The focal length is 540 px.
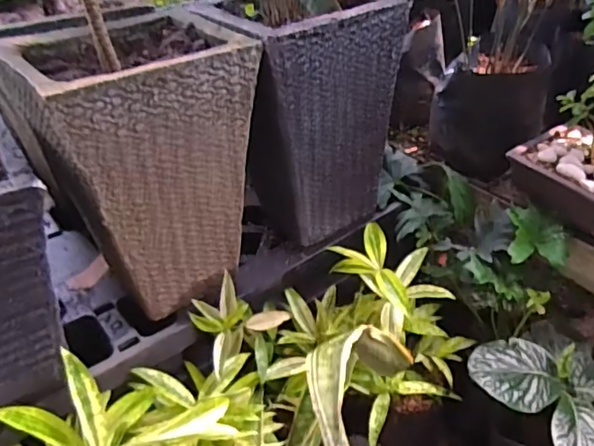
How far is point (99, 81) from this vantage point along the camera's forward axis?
1.782 feet

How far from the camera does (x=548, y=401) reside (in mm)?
724

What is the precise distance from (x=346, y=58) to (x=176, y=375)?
0.500 metres

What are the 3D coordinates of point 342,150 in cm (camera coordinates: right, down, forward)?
(6.9, -10.7, 79.6)

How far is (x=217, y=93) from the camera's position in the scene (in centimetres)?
62.7

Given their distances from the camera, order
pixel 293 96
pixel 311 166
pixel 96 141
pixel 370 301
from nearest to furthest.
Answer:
1. pixel 96 141
2. pixel 293 96
3. pixel 311 166
4. pixel 370 301

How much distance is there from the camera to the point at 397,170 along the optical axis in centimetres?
97.6

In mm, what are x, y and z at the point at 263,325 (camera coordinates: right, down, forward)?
(-48, 154, 833)

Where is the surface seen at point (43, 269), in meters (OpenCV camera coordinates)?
(-0.263, 0.048, 0.600)

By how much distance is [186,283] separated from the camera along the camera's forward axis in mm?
771

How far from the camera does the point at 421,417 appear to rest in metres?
0.967

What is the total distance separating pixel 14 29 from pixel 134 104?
0.276 metres

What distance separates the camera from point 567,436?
0.685 meters

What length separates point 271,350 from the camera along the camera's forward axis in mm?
848

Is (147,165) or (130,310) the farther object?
(130,310)

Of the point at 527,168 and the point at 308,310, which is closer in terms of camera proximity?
the point at 527,168

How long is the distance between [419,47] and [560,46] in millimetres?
257

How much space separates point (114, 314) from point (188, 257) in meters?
0.149

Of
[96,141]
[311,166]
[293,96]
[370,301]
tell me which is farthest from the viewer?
[370,301]

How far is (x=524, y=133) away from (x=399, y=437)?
57.6cm

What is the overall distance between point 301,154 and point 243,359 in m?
0.305

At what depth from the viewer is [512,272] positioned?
0.814m
